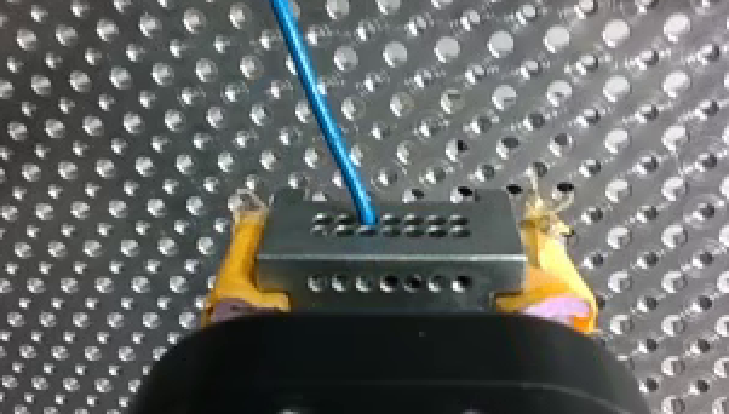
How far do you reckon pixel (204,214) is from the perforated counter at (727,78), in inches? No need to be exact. 9 inches
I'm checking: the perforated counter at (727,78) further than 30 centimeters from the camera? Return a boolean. false
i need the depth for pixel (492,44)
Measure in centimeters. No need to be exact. 27 centimeters
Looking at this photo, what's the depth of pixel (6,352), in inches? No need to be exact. 16 inches
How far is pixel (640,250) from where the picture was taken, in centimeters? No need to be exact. 28 centimeters
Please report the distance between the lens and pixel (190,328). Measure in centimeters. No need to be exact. 36 centimeters
